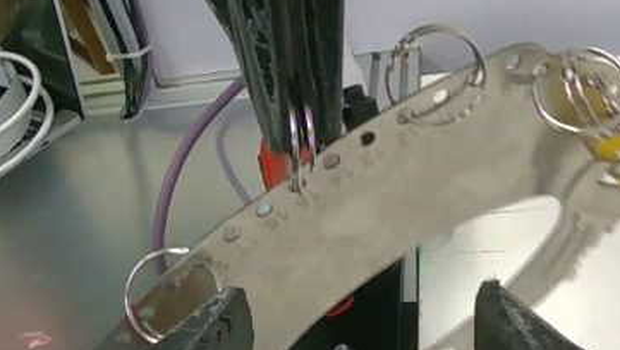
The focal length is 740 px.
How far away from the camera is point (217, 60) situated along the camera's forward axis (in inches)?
31.03

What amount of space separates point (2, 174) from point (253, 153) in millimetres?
226

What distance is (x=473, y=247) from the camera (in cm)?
52.4

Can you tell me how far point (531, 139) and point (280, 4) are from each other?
0.225 feet

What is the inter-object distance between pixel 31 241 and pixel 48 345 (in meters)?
0.132

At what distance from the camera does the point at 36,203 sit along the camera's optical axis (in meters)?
0.689

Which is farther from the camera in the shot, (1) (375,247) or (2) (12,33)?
(2) (12,33)

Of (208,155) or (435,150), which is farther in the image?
(208,155)

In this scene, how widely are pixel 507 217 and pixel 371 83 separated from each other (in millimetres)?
237

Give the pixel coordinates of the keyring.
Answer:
(413, 177)

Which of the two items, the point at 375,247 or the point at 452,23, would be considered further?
the point at 452,23

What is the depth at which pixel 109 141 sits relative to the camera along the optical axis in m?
0.750

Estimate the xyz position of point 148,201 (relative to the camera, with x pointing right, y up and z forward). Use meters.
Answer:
(-0.138, -0.024, 0.655)

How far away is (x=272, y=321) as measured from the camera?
0.176 m

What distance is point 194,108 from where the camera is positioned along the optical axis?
76.6 cm

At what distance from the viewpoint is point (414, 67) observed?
73.5 centimetres

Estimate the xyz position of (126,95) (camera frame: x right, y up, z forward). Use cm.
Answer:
(-18.4, 8.0, 77.1)

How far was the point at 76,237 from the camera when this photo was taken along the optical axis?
25.03 inches
